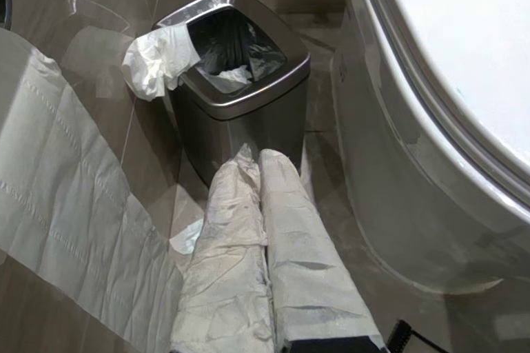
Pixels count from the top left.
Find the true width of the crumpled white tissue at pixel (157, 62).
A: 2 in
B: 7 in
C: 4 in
C
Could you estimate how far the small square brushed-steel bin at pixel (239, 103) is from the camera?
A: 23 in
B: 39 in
A
